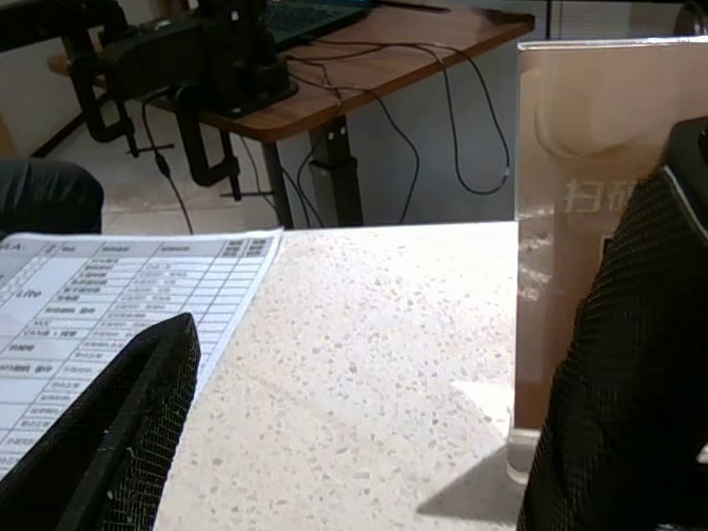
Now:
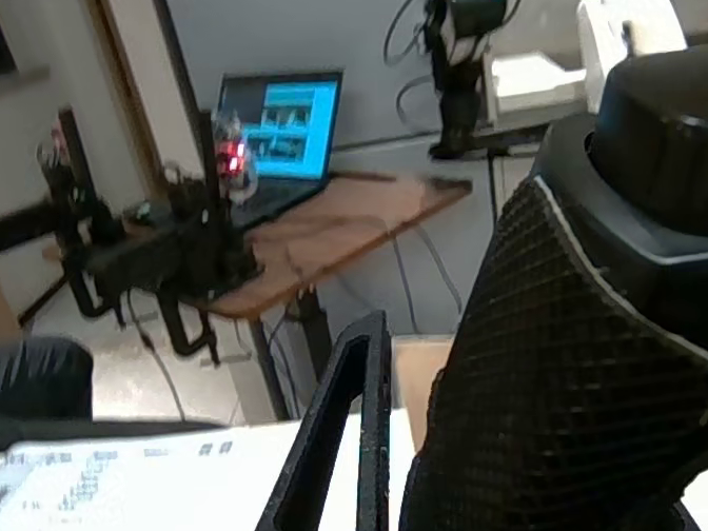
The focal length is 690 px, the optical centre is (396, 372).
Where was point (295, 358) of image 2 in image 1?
[319, 206]
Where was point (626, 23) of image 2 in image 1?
out of view
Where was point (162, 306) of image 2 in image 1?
[181, 124]
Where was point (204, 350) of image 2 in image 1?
[225, 181]
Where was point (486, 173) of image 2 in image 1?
[544, 12]
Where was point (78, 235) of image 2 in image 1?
[89, 41]
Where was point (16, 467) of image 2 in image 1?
[11, 253]
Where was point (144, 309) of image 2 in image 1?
[162, 134]
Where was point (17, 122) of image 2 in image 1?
out of view
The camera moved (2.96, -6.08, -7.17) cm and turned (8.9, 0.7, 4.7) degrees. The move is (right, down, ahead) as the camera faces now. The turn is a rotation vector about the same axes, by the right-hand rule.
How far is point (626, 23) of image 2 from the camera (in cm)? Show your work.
Match in image 1: out of view, so can't triangulate
Depth by eye ≈ 121.9 cm
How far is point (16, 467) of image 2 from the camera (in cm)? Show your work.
Match in image 1: (11, 253)
Lens distortion: small
With the camera's turn undone = (11, 253) rotated by (-8.9, -0.7, -4.7) degrees = (0, 393)
Parallax in y = 393 - 467 = -74 px
Pixels from centre = 393 - 372 = 21 px
Depth = (focal length · move down - pixels from centre · move ahead) / parallax = (690 · (-6.08) - 21 · (-7.17)) / (-74) = (-4195.2 - (-150.57)) / (-74) = -4044.63 / (-74) = 54.7 cm
